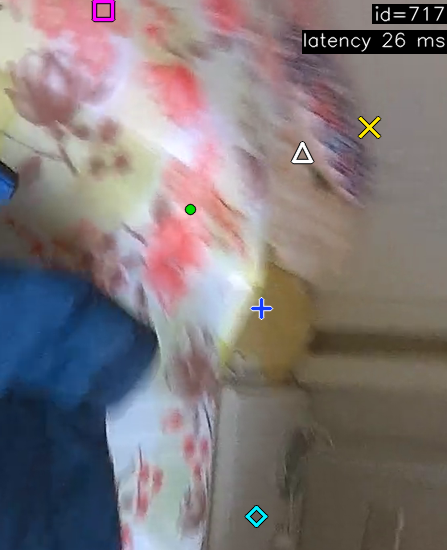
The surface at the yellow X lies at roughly 111 cm from the camera.
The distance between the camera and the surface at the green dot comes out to 38 cm.
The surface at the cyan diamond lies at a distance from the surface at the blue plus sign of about 38 cm.
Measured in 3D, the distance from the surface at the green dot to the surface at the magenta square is 17 cm.
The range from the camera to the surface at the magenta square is 27 cm.
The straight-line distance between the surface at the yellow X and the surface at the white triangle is 35 cm.
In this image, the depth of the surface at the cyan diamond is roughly 83 cm.
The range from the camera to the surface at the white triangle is 86 cm.
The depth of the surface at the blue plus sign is 89 cm.
